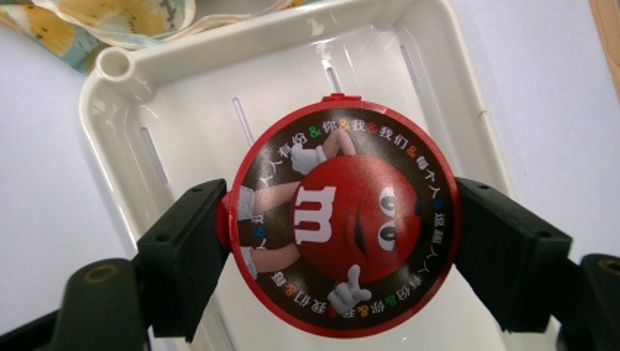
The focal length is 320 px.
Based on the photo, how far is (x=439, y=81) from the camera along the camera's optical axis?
0.689 feet

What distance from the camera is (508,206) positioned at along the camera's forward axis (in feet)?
0.252

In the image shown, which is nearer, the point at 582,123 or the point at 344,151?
the point at 344,151

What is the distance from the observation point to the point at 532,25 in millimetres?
244

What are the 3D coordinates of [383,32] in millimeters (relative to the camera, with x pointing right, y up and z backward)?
(51, 97, -214)

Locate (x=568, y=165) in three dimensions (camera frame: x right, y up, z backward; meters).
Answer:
(0.206, 0.008, -0.249)

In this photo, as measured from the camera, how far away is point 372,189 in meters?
0.082

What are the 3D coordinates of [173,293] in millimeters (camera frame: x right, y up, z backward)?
(-28, -24, -66)

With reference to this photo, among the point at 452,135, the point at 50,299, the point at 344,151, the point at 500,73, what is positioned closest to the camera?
the point at 344,151

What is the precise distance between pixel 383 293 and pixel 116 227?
0.534ft

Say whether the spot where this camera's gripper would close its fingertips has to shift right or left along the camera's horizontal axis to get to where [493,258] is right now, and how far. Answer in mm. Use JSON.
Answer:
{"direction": "right", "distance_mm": 35}

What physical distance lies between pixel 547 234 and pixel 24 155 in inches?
9.15

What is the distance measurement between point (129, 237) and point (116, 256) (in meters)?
0.013

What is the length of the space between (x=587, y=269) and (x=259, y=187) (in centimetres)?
7.1

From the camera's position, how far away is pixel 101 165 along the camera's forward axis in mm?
144

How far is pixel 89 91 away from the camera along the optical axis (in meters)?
0.144

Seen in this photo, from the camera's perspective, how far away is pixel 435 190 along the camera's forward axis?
0.273 ft

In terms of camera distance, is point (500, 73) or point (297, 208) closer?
point (297, 208)

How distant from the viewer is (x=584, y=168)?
0.828 ft

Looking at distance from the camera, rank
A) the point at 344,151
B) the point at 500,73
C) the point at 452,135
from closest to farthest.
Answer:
1. the point at 344,151
2. the point at 452,135
3. the point at 500,73

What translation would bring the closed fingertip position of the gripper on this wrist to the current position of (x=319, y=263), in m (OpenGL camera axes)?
(-0.006, -0.014, 0.030)

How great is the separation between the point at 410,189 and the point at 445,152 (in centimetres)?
15.6

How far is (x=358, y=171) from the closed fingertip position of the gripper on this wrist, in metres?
0.032

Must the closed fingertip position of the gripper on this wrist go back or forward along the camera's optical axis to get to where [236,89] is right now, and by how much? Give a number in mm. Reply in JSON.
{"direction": "forward", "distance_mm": 81}

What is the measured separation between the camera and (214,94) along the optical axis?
0.191m

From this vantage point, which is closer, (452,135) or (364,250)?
(364,250)
